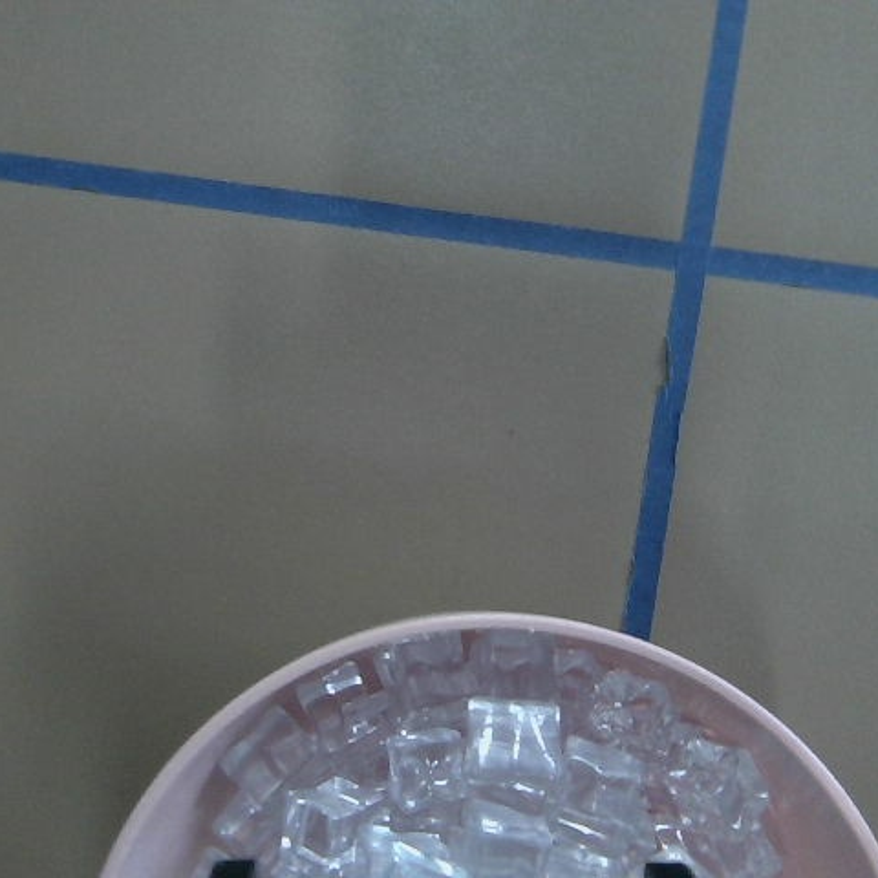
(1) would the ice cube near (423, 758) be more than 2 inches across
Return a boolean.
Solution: false
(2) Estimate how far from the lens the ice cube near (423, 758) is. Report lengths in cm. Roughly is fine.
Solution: about 23 centimeters
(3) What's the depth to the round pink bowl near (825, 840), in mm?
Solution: about 209 millimeters
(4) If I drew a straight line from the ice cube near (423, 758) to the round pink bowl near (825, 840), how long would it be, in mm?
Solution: about 102 millimeters
